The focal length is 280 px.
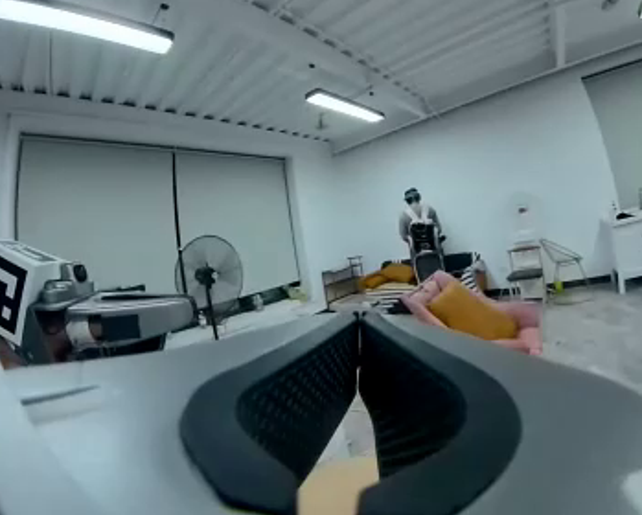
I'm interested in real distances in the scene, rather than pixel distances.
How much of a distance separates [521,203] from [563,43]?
78.95 inches

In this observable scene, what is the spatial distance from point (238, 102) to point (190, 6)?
1742mm

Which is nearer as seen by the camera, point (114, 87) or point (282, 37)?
point (282, 37)

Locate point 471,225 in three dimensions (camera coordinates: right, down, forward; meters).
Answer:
(2.110, -0.383, 3.552)

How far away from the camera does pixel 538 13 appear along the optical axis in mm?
1423

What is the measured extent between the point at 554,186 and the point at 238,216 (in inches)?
170.13

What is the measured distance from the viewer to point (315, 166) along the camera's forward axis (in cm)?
473.5

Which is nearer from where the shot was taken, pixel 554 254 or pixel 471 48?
pixel 471 48

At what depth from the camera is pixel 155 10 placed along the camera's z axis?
1.347m

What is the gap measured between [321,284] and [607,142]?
468.7 cm

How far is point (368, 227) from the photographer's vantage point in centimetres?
479.9

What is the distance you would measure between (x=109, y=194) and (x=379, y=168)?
3.898 m

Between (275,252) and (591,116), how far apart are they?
4.857 metres

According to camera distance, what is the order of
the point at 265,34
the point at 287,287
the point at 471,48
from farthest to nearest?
the point at 287,287 → the point at 471,48 → the point at 265,34

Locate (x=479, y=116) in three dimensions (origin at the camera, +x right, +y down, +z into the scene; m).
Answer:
(2.204, -1.895, 3.129)

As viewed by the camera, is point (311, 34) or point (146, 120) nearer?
point (311, 34)

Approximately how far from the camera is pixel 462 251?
372.6 centimetres

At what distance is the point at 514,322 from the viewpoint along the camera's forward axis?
153.5 cm

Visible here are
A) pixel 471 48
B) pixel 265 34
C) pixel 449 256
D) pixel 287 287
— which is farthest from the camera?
pixel 287 287

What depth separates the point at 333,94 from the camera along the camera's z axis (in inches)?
92.95

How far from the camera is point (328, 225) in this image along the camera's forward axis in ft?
16.143

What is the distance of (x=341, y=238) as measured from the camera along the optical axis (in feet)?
16.811

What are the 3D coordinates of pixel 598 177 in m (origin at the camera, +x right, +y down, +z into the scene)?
(3.313, -0.762, 2.266)
